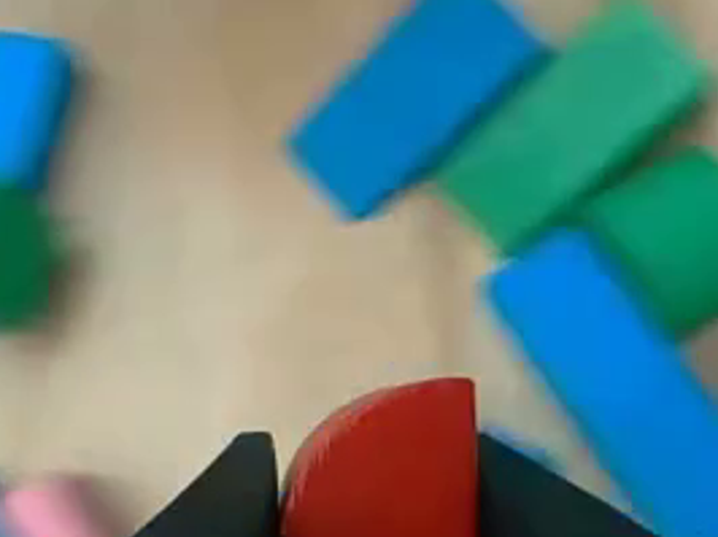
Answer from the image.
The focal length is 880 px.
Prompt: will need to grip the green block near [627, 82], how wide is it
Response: 0.029m

